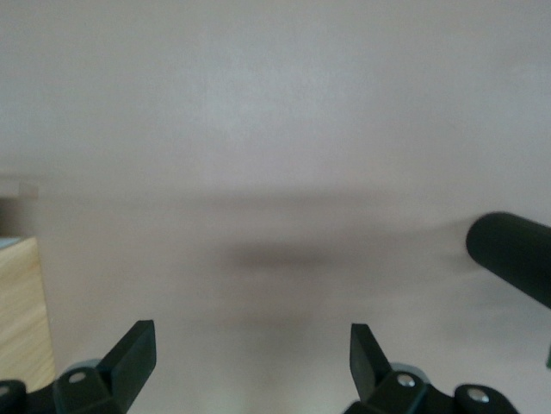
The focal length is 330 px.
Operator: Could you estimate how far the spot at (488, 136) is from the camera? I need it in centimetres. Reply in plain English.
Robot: The distance from the camera to the spot at (488, 136) is 49.8 cm.
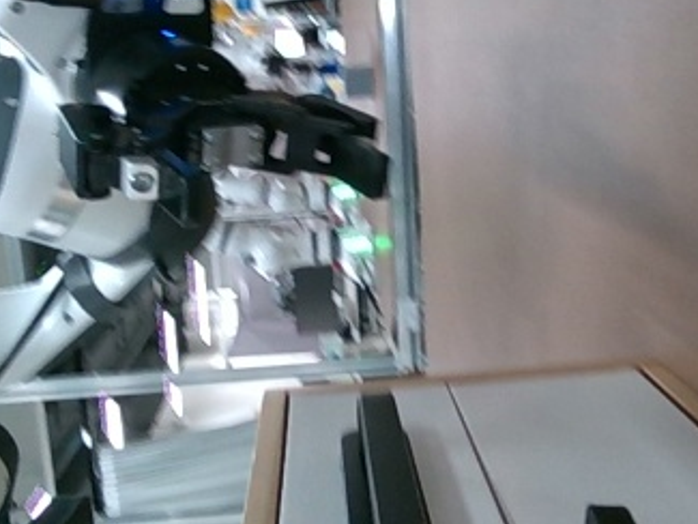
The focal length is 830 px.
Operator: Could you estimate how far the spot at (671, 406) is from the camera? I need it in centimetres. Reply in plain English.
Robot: The distance from the camera to the spot at (671, 406) is 37.1 cm.
